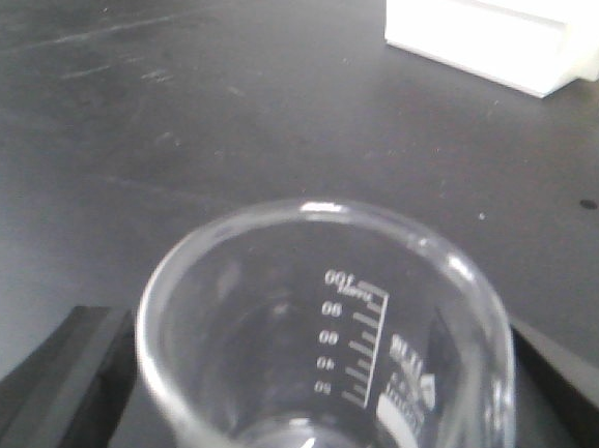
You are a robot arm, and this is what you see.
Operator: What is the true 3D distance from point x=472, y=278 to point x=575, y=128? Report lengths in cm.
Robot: Around 15.8 cm.
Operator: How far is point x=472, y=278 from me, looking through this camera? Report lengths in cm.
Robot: Around 19.4 cm.
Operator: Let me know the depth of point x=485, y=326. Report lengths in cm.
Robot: Around 9.7 cm.
